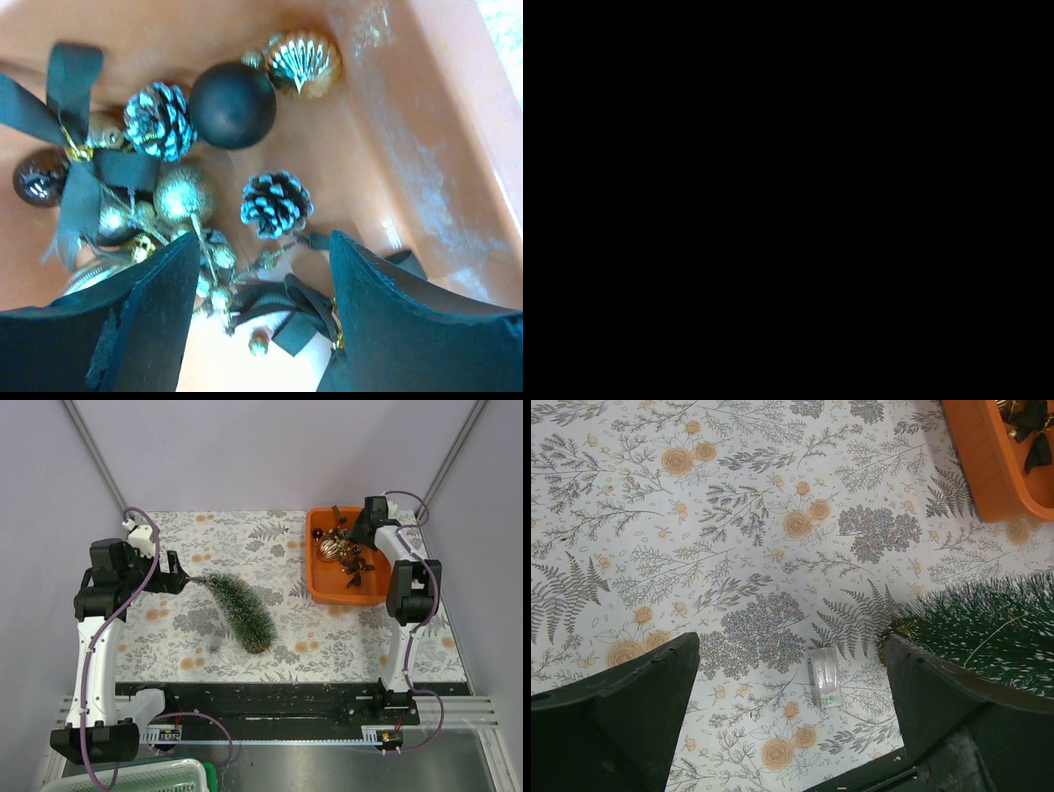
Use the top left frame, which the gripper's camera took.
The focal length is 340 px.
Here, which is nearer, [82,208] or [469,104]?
[469,104]

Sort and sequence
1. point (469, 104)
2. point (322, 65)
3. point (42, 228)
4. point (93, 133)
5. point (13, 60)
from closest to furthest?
1. point (469, 104)
2. point (13, 60)
3. point (322, 65)
4. point (93, 133)
5. point (42, 228)

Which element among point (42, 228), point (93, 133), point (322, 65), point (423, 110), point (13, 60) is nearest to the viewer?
point (423, 110)

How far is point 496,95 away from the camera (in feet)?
0.325

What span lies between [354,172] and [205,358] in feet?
0.559

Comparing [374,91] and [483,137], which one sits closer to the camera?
[483,137]

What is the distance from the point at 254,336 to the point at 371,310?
16.7 centimetres

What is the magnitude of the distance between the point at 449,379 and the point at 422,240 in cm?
14.7

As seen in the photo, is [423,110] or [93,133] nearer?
[423,110]

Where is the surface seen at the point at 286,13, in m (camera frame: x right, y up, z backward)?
(0.013, 0.097, -0.182)

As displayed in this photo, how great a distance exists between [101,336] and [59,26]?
0.438 feet

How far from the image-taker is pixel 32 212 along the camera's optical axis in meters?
0.244

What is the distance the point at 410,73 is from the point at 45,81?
0.532 feet

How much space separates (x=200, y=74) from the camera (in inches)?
7.13

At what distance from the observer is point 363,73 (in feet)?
0.548

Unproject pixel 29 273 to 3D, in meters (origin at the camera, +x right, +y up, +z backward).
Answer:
(-0.152, -0.051, -0.224)

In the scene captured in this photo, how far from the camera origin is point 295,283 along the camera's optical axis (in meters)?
0.219

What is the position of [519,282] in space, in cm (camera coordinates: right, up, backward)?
(8.5, -2.8, -11.0)

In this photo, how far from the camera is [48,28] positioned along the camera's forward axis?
139mm

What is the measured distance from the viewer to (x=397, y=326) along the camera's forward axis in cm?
7.2

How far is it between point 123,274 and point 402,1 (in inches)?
4.59

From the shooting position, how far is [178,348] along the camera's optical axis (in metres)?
0.114

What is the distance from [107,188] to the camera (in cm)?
18.6
